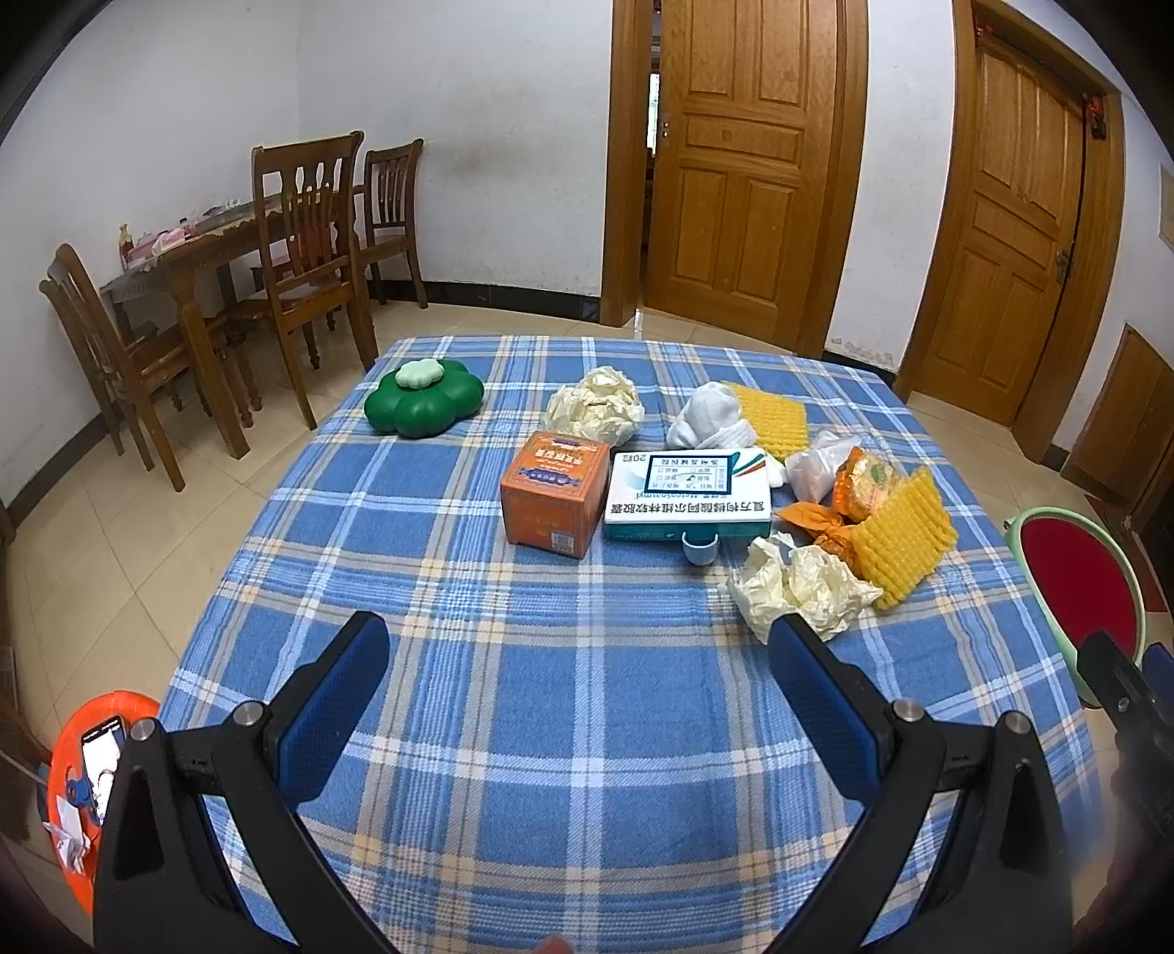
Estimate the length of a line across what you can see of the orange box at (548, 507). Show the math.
Physical size: about 6.2 cm
Edge pixels: (540, 547), (564, 435)
Size in pixels = sqrt((564 - 540)^2 + (547 - 435)^2) = 115 px
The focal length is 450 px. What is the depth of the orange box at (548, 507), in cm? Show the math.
Distance from the camera = focal length * physical size / size in pixels = 450 * 6.2 / 115 = 24.3 cm
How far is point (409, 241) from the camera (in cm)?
185.8
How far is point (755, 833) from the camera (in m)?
0.130
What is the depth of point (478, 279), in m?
2.027
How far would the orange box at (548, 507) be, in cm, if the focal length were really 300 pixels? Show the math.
Distance from the camera = focal length * physical size / size in pixels = 300 * 6.2 / 115 = 16.2 cm
